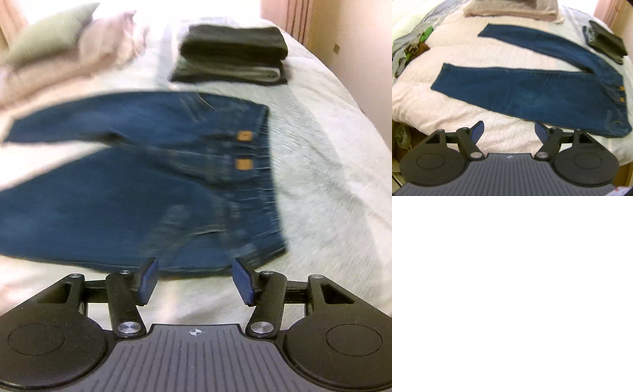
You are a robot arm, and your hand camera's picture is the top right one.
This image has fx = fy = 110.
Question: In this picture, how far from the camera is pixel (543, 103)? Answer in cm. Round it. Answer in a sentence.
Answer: From the lens, pixel (543, 103) is about 35 centimetres away.

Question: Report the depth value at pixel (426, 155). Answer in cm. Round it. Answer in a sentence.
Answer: The depth of pixel (426, 155) is 5 centimetres.

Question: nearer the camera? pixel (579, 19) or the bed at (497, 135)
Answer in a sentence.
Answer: Looking at pixel (579, 19) and the bed at (497, 135), the camera sits closer to the bed at (497, 135).

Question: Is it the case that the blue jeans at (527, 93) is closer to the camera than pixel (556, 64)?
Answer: Yep.

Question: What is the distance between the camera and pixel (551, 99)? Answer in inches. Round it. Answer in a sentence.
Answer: Pixel (551, 99) sits 14 inches from the camera.

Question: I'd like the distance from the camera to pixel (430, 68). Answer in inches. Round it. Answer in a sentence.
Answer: Seen from the camera, pixel (430, 68) lies at a depth of 17 inches.

